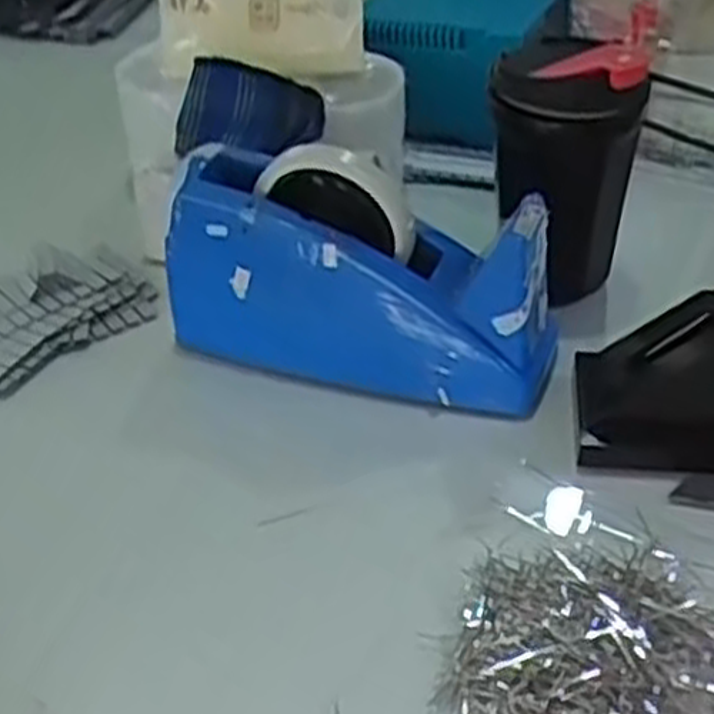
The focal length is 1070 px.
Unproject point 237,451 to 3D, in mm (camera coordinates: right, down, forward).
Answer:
(-62, 49, 556)

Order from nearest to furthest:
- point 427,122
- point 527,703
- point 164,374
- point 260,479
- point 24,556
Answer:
point 527,703 < point 24,556 < point 260,479 < point 164,374 < point 427,122

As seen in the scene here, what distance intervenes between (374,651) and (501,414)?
0.17 metres

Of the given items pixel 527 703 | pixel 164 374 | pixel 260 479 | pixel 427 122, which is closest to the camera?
pixel 527 703

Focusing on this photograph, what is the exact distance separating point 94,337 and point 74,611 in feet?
0.69

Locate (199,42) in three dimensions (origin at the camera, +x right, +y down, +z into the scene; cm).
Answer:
(-9.7, -19.4, 66.9)

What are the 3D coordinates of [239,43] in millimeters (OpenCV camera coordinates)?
(-74, -196, 681)

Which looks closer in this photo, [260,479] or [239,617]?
[239,617]

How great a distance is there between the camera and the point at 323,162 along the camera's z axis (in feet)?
1.79

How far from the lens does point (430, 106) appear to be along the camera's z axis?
0.76 meters

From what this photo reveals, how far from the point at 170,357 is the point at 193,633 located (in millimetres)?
205

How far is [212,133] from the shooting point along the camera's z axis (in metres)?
0.66

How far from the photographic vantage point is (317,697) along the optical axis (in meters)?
0.44

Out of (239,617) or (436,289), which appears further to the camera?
(436,289)

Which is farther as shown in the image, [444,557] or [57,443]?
[57,443]

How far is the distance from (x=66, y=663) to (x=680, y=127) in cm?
56.6

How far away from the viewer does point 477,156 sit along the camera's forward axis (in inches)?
29.13

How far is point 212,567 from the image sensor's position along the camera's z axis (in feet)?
1.62

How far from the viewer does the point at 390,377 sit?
58.6cm

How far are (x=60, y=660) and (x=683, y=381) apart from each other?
338mm

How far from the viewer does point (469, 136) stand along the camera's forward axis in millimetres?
754

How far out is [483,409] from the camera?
0.58 meters

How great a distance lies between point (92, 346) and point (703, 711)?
0.39 m
